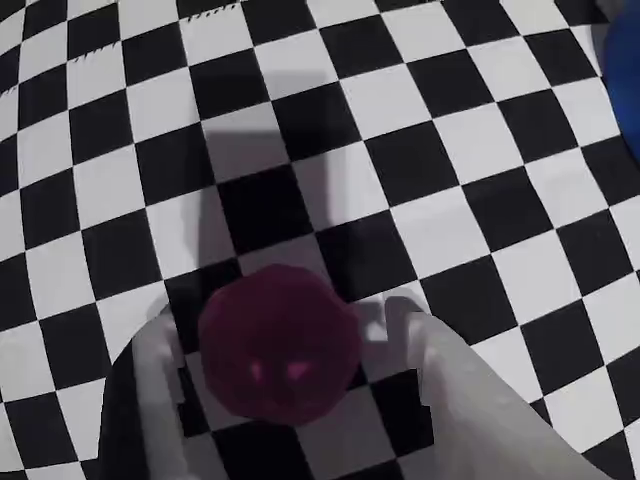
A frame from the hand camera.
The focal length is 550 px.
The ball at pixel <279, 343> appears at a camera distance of 4.0 inches.
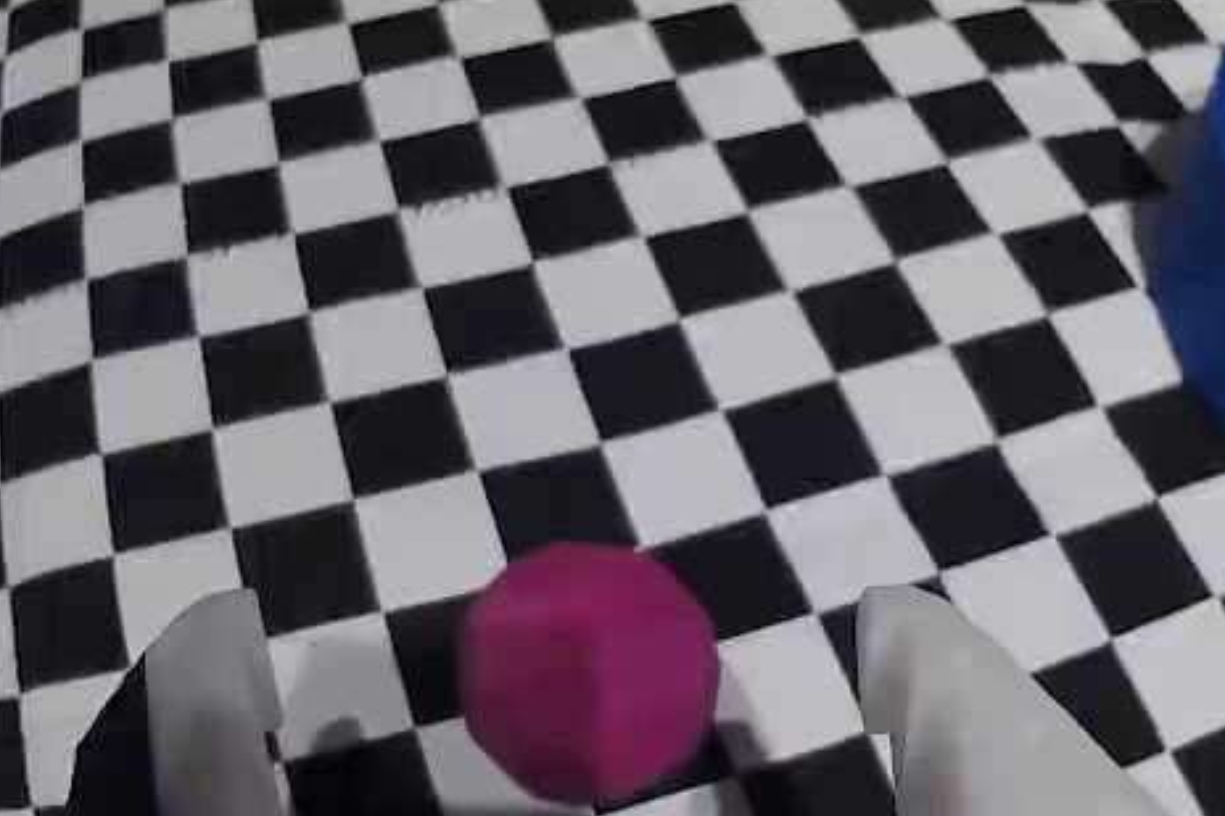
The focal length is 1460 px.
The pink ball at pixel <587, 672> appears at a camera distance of 6.9 inches.
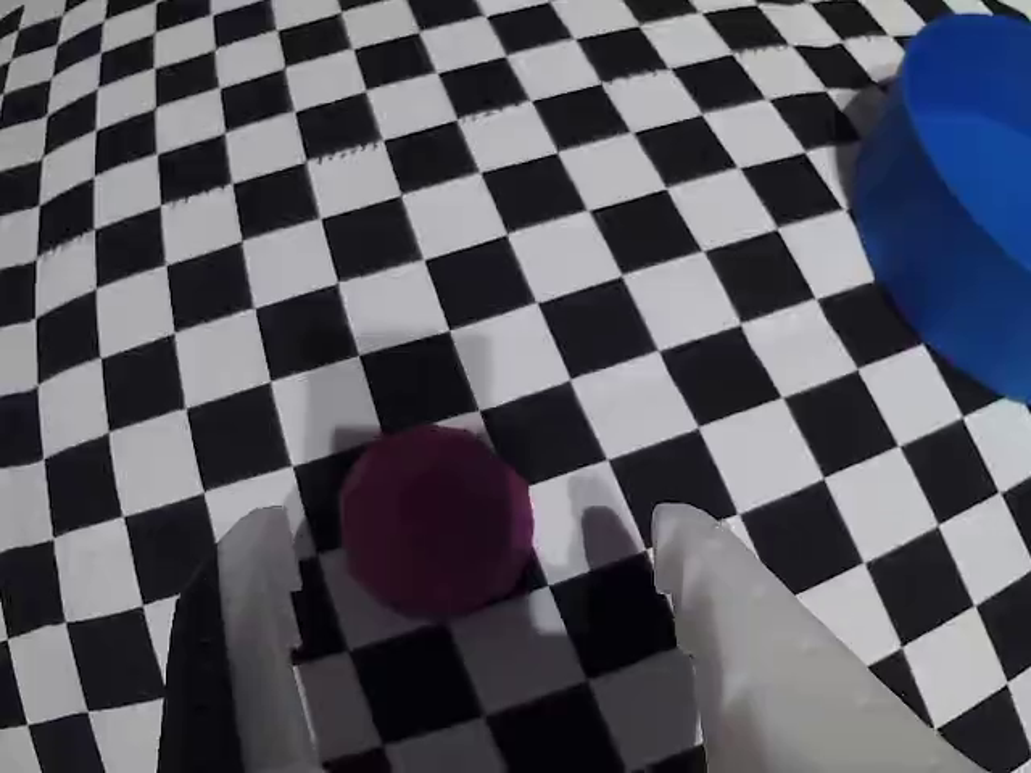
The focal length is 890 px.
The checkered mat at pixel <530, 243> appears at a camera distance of 7.9 inches.
